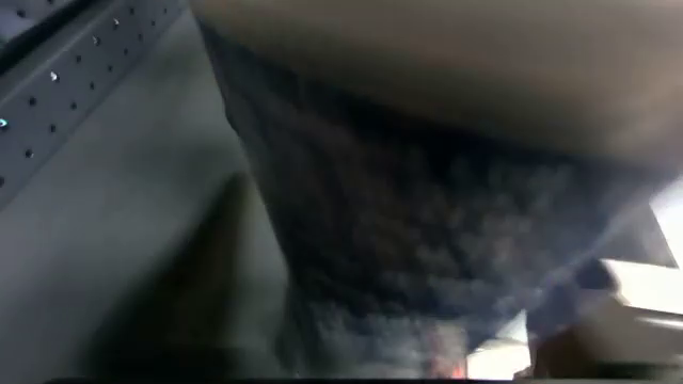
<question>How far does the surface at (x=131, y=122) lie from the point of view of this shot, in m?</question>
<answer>0.294</answer>
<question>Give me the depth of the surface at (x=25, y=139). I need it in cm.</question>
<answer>24.4</answer>
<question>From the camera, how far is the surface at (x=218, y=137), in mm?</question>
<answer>293</answer>
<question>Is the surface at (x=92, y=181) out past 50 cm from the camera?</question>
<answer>Nope.</answer>
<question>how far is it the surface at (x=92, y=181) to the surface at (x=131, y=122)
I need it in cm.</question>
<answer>6.6</answer>
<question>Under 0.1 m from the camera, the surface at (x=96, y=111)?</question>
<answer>Nope.</answer>
